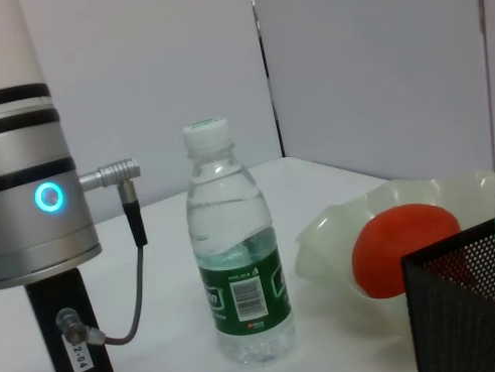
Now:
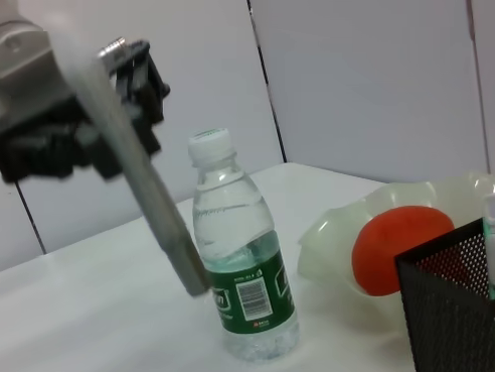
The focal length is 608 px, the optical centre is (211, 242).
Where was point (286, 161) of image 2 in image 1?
[284, 156]
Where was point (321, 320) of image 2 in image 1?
[318, 321]
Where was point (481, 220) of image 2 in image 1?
[493, 220]
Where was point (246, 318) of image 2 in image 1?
[240, 318]
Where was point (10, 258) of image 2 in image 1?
out of view
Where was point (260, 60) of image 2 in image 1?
[261, 52]
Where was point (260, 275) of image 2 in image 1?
[255, 274]
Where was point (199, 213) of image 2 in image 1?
[193, 207]
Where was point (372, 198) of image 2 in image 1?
[374, 195]
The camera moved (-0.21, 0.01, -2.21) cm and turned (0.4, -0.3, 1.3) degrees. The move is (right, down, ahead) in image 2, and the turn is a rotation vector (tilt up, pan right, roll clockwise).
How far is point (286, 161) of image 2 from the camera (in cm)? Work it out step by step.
Match in image 1: (284, 156)
Lens distortion: small
Without the rotation = (284, 156) rotated by (-0.4, 0.3, -1.3) degrees = (285, 159)
Shift in y = 159 − 161 = -2 px, too small to triangulate
Depth ≈ 99.2 cm
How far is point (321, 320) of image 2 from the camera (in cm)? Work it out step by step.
Match in image 1: (318, 321)
Lens distortion: small
Without the rotation = (318, 321) rotated by (-0.4, 0.3, -1.3) degrees = (323, 323)
Shift in y = 323 − 320 = 3 px, too small to triangulate
Depth ≈ 50.7 cm
